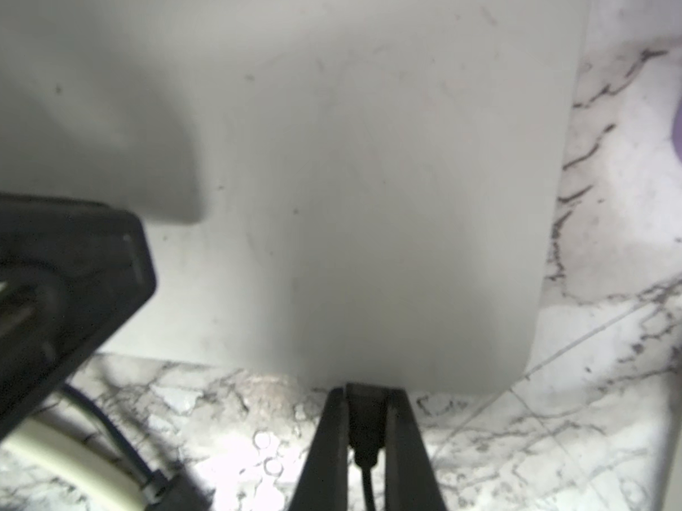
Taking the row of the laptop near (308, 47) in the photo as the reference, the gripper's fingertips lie below it.
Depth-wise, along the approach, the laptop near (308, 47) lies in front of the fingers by 1.4 centimetres.
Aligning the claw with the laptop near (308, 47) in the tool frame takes 1.2 centimetres left and 8.0 centimetres up.
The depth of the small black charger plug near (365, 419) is 8.9 centimetres.
